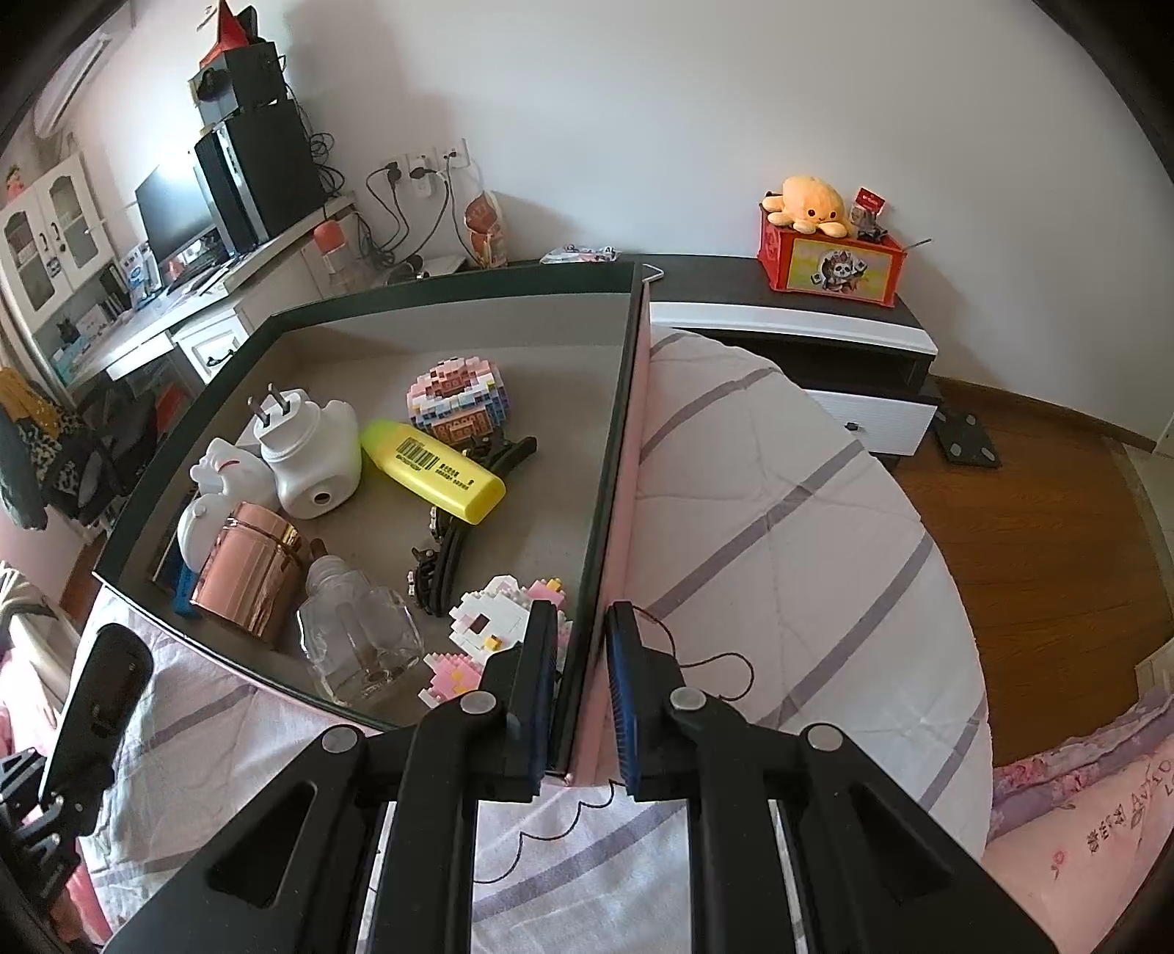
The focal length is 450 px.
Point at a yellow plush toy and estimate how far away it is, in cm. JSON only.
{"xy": [808, 203], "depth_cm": 70.1}
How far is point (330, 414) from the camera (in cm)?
19.3
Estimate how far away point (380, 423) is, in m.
0.208
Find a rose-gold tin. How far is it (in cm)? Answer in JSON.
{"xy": [250, 581], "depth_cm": 14.7}
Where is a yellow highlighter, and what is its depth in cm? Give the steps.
Position in the image: (413, 459)
Edges: (415, 493), (444, 444)
Apparent size = √((444 - 415)² + (493 - 444)²) = 57 px
Physical size ≈ 2.4 cm
Distance = focal length · physical size / apparent size = 450 · 2.4 / 57 = 18.9 cm
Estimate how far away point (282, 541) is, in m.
0.162
